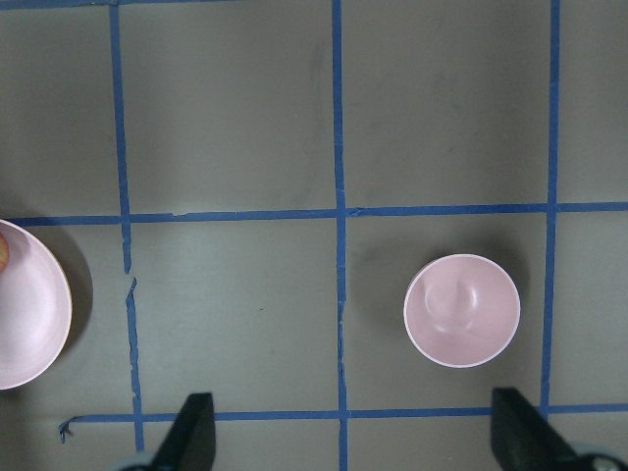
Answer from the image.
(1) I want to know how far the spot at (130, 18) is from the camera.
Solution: The depth is 49.0 centimetres.
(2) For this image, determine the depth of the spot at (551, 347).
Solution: Depth: 53.6 centimetres.
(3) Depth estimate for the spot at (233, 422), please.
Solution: 55.0 centimetres or so.
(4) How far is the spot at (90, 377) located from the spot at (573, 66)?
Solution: I get 65.5 centimetres.
